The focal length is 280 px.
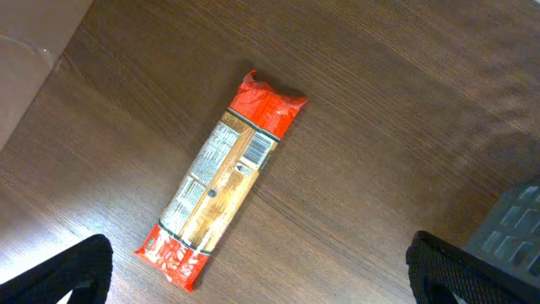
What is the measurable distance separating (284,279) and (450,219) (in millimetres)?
235

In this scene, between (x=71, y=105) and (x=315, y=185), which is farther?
(x=71, y=105)

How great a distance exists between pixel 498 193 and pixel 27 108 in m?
0.687

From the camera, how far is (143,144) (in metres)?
0.401

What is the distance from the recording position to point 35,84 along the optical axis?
40.9cm

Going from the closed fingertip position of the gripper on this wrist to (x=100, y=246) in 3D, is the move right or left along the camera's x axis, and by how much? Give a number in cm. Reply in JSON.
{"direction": "left", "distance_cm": 5.0}

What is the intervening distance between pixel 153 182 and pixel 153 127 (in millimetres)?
81

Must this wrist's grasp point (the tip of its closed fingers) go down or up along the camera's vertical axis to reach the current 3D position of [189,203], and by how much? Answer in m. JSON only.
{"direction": "down", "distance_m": 0.034}

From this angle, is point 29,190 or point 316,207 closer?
point 316,207

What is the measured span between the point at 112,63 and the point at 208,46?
0.150 metres

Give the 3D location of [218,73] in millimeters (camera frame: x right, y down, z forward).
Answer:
(-74, -112, 391)

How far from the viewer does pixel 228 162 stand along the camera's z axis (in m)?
0.355

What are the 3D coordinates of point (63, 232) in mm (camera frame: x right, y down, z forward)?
(-314, 121, 411)

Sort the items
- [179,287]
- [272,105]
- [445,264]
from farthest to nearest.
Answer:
[179,287], [272,105], [445,264]

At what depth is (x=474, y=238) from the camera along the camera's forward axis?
34.7cm

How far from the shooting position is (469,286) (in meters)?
0.067

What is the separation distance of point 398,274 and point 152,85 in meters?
0.435

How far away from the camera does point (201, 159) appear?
0.362 m

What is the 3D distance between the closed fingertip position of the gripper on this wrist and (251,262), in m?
0.313

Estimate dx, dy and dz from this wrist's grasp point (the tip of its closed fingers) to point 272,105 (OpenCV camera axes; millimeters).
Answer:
(3, -93, 256)

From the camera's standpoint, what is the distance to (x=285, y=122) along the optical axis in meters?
0.358

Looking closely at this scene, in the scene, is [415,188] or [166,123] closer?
[415,188]

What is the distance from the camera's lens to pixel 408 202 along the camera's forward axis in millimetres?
364

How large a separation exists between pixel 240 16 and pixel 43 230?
1.439 feet

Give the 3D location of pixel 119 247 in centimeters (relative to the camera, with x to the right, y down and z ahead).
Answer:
(-4.8, 3.0, 8.7)

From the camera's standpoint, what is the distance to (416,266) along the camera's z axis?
88mm

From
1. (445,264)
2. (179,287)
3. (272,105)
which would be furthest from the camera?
(179,287)
